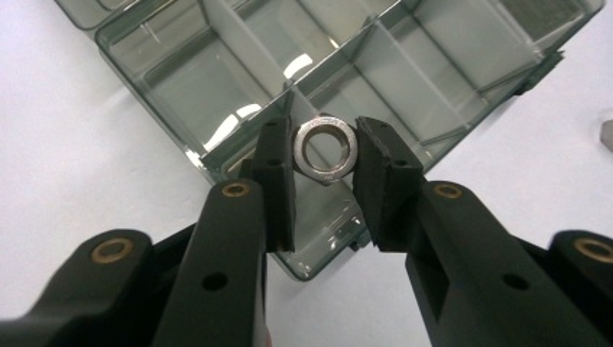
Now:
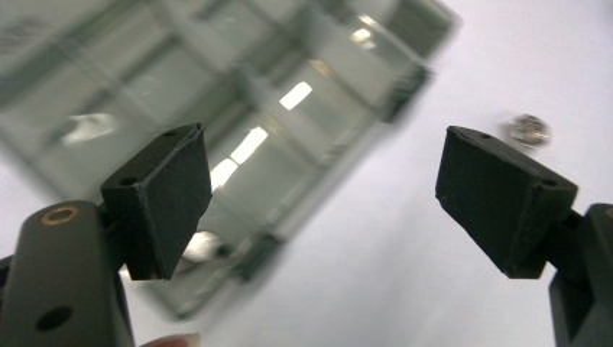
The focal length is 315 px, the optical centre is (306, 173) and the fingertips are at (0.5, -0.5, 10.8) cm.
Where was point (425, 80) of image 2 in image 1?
[551, 64]
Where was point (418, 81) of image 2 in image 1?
[545, 65]
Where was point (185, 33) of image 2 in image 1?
out of view
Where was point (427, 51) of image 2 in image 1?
[547, 33]
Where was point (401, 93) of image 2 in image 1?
[530, 76]
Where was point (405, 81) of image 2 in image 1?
[539, 64]
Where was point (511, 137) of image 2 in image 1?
[601, 137]
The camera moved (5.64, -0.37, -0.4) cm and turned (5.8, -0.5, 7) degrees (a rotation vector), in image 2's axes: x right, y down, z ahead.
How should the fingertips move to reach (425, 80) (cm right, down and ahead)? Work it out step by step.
Same point in image 1: (551, 64)
Lens distortion: small
Corrected for the turn = (551, 64) rotated by (-5.8, 0.5, -7) degrees = (534, 70)
Shift in x = 534 - 425 = 109 px
Pixels from centre = 534 - 306 = 228 px
Depth = (focal length * move right - pixels from centre * move ahead) / shift = (315 * 5.64 - 228 * (-0.4)) / 109 = (1776.6 - (-91.2)) / 109 = 1867.8 / 109 = 17.1 cm
Right of the camera = (x - centre x) * depth / focal length = (425 - 306) * 17.1 / 315 = 6.5 cm
Down from the camera = (y - centre y) * depth / focal length = (80 - 173) * 17.1 / 315 = -5.0 cm
Offset = (right, down, depth) - fingertips = (6.5, -5.0, 17.1) - (0.5, -0.5, 10.8) = (6.0, -4.5, 6.3) cm
Between the fingers? no
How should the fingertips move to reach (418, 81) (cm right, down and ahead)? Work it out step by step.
Same point in image 1: (545, 65)
Lens distortion: small
Corrected for the turn = (545, 65) rotated by (-5.8, 0.5, -7) degrees = (529, 72)
Shift in x = 529 - 418 = 111 px
Pixels from centre = 529 - 306 = 223 px
Depth = (focal length * move right - pixels from centre * move ahead) / shift = (315 * 5.64 - 223 * (-0.4)) / 111 = (1776.6 - (-89.2)) / 111 = 1865.8 / 111 = 16.8 cm
Right of the camera = (x - centre x) * depth / focal length = (418 - 306) * 16.8 / 315 = 6.0 cm
Down from the camera = (y - centre y) * depth / focal length = (81 - 173) * 16.8 / 315 = -4.9 cm
Offset = (right, down, depth) - fingertips = (6.0, -4.9, 16.8) - (0.5, -0.5, 10.8) = (5.5, -4.4, 6.0) cm
Between the fingers? no
